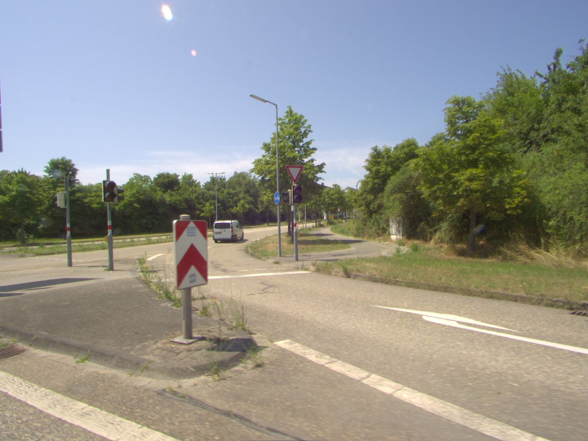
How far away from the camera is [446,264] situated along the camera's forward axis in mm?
12189

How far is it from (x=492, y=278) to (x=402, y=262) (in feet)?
12.5

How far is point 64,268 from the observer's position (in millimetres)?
13413

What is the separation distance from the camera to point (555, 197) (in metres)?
14.2

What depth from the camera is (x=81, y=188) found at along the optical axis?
49.7 metres

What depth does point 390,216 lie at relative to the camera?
1040 inches

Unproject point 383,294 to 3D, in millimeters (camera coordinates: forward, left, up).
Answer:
(8136, -1999, -1586)

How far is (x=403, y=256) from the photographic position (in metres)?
15.0

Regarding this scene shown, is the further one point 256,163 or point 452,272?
point 256,163

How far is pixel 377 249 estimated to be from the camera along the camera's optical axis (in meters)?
19.9

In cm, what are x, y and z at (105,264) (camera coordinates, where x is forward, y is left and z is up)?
(1489, 795, -177)

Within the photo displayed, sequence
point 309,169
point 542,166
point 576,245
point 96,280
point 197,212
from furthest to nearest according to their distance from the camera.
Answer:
point 197,212, point 309,169, point 542,166, point 576,245, point 96,280

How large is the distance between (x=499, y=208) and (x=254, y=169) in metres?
16.8

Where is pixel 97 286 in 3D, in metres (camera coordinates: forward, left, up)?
(8.44, 4.70, -1.52)

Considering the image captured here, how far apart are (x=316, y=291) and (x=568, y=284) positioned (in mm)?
5453

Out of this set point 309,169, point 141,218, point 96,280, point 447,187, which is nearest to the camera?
point 96,280

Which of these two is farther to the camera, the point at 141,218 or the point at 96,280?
the point at 141,218

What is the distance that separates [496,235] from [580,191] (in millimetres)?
3798

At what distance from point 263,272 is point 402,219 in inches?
487

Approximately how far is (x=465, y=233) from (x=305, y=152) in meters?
12.0

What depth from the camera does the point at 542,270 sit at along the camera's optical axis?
35.0 ft

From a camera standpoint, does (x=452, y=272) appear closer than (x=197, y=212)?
Yes

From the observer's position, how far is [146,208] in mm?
63011
